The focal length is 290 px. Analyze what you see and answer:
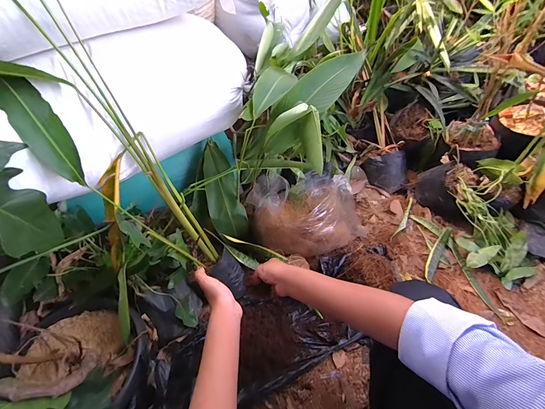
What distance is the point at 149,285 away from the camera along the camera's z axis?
2.694 ft

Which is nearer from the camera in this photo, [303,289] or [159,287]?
[303,289]

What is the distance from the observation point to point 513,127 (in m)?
1.04

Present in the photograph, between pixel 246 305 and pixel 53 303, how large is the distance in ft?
1.79

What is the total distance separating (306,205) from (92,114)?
61.5 cm

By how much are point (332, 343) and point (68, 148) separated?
0.80 m

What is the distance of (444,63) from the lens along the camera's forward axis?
102.6cm

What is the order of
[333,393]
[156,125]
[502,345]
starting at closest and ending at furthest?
1. [502,345]
2. [156,125]
3. [333,393]

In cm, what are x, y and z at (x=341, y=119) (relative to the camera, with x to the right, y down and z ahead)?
(28.7, -35.3, 121.1)

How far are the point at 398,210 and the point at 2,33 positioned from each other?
3.700ft

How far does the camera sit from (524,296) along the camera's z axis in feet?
2.91

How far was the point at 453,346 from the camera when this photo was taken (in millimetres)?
304

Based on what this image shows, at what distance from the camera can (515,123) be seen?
1040mm

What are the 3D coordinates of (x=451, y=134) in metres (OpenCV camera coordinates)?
(0.664, -0.260, 1.078)

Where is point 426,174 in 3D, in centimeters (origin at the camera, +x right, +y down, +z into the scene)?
(57.0, -11.0, 107.5)

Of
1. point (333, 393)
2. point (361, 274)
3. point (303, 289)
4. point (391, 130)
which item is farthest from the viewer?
point (391, 130)

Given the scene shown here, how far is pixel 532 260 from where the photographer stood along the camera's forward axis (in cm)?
94.3

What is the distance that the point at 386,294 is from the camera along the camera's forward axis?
1.317ft

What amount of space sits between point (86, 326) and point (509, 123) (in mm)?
1528

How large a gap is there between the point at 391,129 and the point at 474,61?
14.73 inches

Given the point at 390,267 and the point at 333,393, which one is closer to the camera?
the point at 333,393

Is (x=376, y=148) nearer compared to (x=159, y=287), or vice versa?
(x=159, y=287)

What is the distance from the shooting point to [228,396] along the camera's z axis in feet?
1.25
